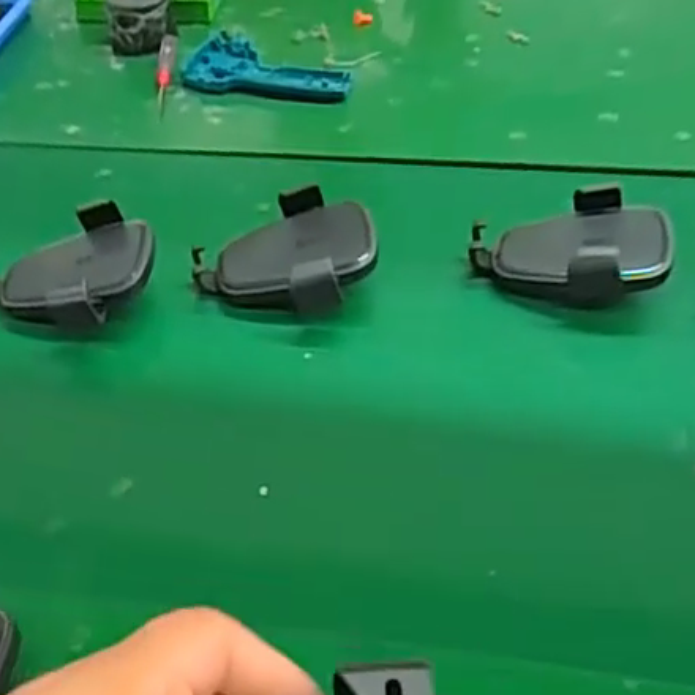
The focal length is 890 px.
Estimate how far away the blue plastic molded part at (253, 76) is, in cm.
78.7
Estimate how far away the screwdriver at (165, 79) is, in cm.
77.9
